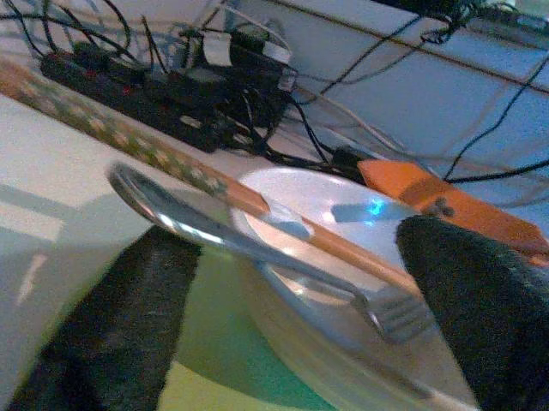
From the camera, how far is the fork seen at (257, 253)? Round it.
0.10 m.
From the camera, how far is the spot at (332, 331)? Round it.
0.10 m.
From the camera, how far is the spot at (96, 14)? Round it.
0.50 m.
From the camera, how far is the spot at (56, 57)? Round it.
0.42 m.
